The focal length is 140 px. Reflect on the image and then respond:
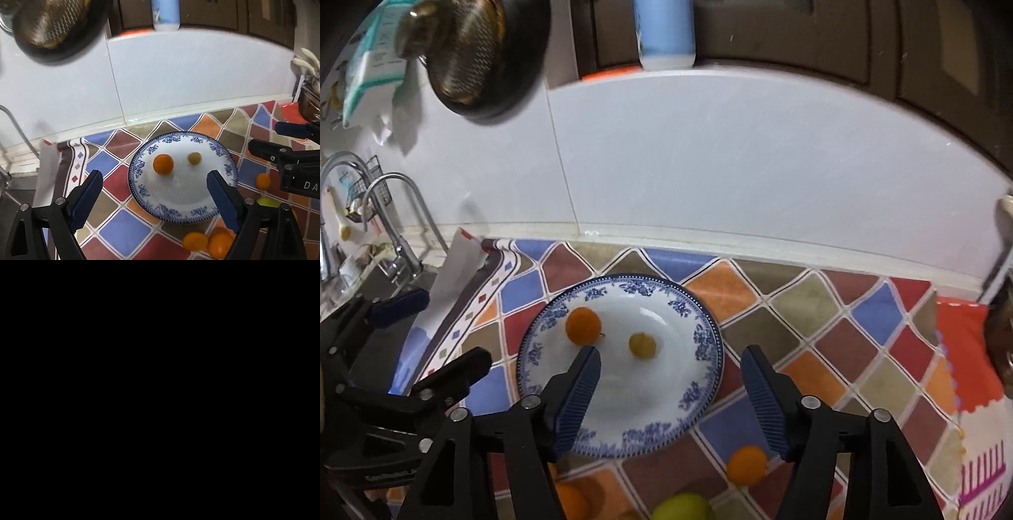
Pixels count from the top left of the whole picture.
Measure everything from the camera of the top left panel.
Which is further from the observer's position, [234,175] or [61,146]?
[61,146]

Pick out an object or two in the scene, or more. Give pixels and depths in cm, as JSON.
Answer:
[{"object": "plate", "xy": [224, 158], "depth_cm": 28.3}]

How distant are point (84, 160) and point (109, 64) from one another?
236 mm

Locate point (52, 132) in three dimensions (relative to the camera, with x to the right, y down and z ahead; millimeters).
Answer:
(-298, 5, 317)

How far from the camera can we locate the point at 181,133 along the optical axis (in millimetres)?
352

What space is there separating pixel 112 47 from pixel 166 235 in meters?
0.352

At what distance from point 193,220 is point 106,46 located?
349mm

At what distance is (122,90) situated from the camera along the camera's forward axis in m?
0.304

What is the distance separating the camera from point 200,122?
0.358 meters

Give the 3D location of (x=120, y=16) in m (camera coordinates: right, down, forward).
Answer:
(-0.089, -0.265, 0.250)

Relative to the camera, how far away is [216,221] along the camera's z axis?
0.634ft

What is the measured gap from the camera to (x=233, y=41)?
274 millimetres

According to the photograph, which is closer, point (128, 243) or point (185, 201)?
point (128, 243)

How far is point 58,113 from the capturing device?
0.291 meters

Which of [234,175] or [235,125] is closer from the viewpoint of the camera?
[234,175]

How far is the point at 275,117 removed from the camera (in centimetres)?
38.8

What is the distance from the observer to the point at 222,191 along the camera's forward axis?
80 millimetres

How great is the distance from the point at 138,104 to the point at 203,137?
173 millimetres
